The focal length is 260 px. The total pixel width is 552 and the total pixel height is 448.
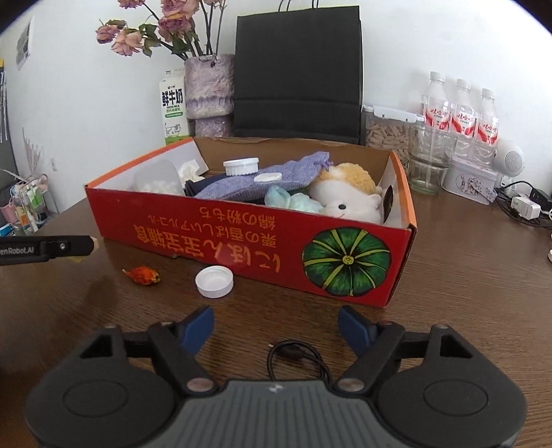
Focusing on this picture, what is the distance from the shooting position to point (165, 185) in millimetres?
225

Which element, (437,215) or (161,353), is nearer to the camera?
(161,353)

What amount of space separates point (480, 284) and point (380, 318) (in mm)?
128

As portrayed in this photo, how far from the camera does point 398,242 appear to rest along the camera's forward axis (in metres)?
0.145

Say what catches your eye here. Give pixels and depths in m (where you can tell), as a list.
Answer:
- dried orange scrap [143, 274]: 0.200 m
- tabletop [465, 293]: 0.186 m
- coiled black cable [296, 358]
- red cardboard box [262, 241]: 0.179 m
- white bottle cap [214, 282]: 0.197 m

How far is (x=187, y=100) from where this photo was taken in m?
0.486

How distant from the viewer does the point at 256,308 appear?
0.608ft

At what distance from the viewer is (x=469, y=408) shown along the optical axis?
37mm

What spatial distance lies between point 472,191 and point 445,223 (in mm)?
164

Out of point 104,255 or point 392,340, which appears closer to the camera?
point 392,340

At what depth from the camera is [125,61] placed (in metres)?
0.576

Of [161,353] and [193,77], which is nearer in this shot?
[161,353]

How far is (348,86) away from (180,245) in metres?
0.384

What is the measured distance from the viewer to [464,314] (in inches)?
6.59

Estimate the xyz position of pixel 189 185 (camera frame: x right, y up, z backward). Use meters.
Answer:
(-0.091, 0.066, -0.251)

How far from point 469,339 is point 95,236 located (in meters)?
0.420

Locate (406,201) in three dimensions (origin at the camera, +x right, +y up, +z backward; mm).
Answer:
(95, 35, -169)

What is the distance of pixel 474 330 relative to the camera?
0.500 ft
